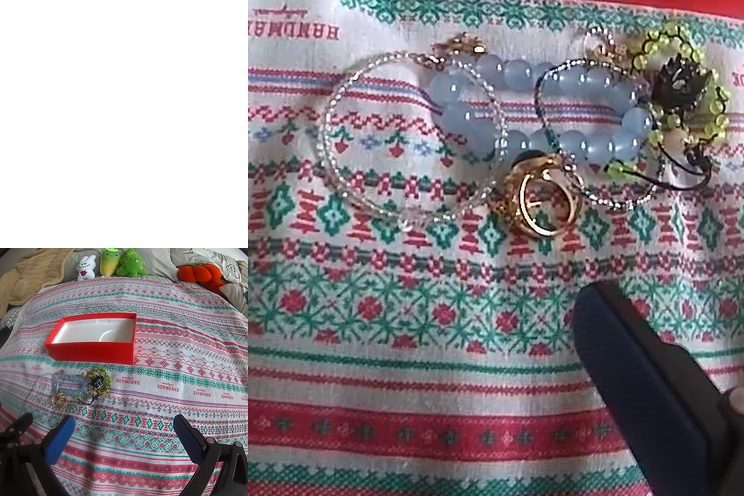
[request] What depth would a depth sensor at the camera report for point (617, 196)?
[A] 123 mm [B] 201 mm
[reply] [B] 201 mm
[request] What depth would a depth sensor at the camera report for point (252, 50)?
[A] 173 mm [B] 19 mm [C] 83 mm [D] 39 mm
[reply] [A] 173 mm
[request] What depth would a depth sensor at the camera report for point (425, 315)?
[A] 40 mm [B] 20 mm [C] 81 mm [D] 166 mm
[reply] [D] 166 mm
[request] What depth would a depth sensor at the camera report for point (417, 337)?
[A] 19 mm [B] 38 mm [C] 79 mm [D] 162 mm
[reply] [D] 162 mm
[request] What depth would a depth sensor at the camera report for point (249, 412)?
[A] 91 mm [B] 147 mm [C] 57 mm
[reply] [B] 147 mm
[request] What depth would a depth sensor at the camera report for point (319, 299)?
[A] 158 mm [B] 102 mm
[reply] [A] 158 mm
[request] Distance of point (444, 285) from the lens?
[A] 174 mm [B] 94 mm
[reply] [A] 174 mm
